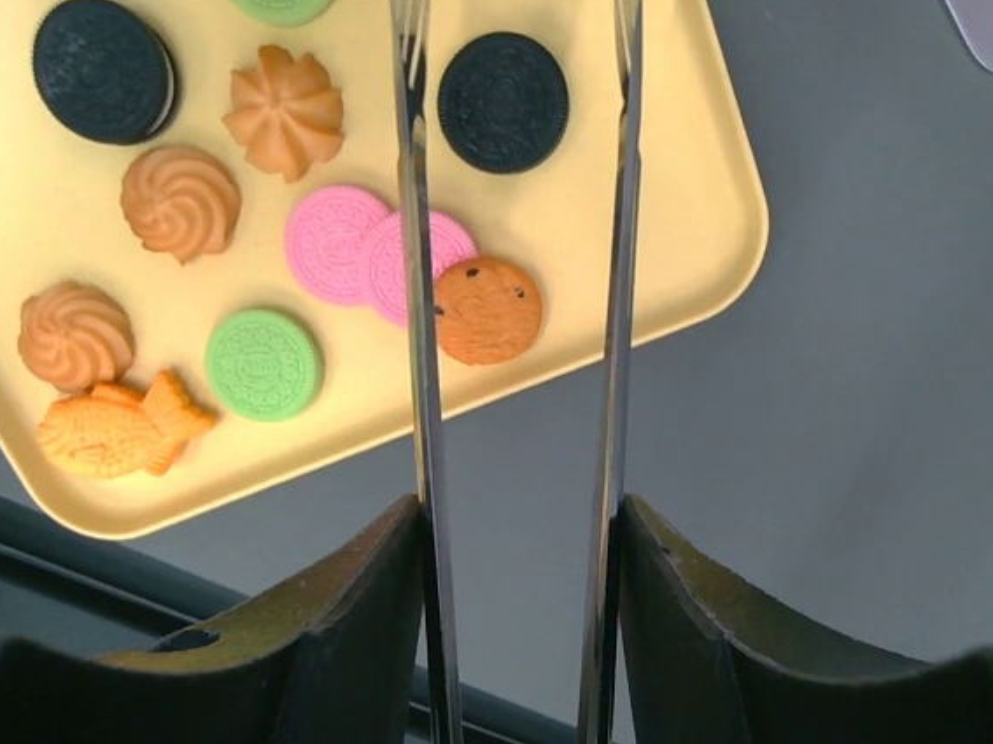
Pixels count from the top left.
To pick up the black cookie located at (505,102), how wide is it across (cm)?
4.5 cm

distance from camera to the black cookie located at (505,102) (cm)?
23.5 cm

